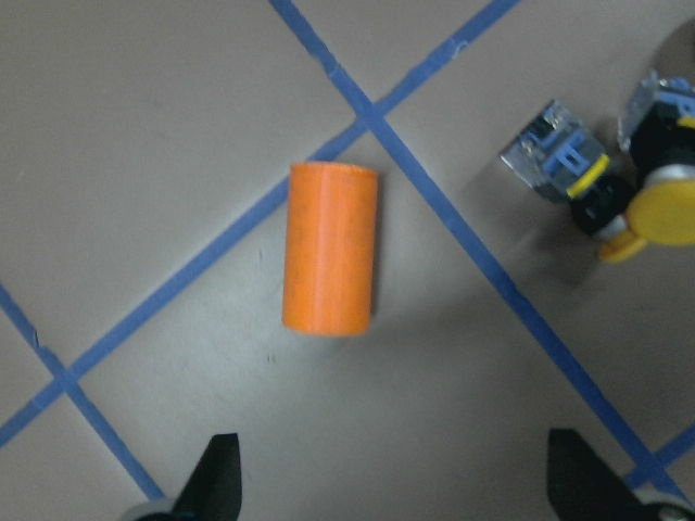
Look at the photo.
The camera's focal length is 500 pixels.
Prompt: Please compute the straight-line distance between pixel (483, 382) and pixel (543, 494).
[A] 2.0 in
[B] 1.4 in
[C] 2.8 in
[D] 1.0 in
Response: [C]

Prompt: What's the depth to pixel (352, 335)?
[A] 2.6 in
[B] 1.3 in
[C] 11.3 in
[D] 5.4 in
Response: [C]

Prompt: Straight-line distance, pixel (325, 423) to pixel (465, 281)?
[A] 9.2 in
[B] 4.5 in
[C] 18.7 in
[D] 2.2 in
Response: [B]

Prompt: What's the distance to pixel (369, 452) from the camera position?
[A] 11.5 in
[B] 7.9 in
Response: [A]

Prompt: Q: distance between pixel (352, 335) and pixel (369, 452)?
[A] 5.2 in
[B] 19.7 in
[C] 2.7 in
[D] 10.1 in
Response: [C]

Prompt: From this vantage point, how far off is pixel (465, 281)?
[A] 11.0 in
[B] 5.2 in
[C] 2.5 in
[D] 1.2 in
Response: [A]

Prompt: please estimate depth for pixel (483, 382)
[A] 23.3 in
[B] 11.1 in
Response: [B]

